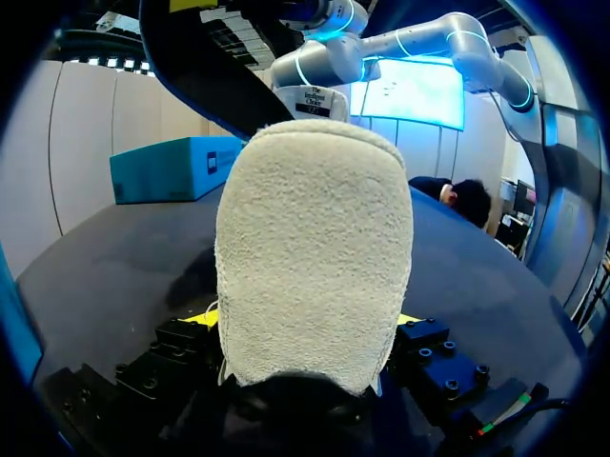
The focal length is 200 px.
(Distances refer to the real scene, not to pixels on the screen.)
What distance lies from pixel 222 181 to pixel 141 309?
475mm

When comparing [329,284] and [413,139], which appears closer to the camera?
[329,284]

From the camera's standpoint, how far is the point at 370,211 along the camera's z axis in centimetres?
5.1

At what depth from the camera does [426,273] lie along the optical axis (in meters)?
0.192

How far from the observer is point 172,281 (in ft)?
0.535

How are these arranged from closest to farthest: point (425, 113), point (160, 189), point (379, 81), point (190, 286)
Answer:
point (190, 286) → point (160, 189) → point (425, 113) → point (379, 81)

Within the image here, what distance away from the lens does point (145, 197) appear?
1.247ft

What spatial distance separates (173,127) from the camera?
6.192 ft

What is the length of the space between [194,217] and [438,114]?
1.740 meters

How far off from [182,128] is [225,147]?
2281mm

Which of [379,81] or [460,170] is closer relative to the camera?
[379,81]

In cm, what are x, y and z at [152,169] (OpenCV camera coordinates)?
(-34.3, -14.4, 34.9)

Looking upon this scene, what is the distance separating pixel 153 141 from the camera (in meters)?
1.704

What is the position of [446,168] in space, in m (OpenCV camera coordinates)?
(1.673, -0.762, 1.835)

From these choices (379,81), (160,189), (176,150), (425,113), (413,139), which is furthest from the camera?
(413,139)

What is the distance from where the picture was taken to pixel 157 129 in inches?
66.63

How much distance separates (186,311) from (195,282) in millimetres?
39

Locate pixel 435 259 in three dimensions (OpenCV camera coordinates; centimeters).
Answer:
(17.0, 3.4, 21.9)

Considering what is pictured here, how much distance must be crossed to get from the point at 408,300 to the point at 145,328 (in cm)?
22.3

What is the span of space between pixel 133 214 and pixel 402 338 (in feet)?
1.587

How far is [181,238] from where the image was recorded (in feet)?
0.787

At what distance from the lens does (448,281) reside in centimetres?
17.7

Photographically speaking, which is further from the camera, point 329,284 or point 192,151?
point 192,151
